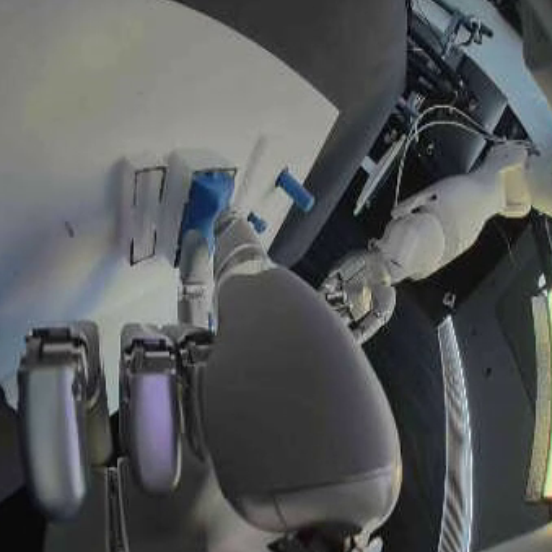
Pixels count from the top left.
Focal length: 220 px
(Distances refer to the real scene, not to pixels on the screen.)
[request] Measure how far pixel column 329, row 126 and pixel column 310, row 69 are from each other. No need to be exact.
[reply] about 5 inches
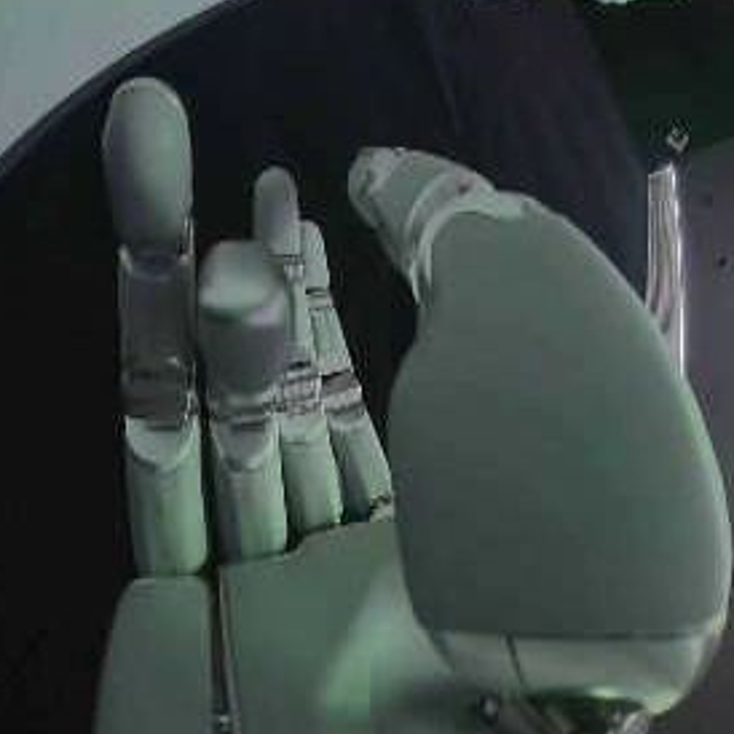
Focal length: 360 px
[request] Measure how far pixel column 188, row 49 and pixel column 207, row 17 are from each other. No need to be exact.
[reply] about 1 inch
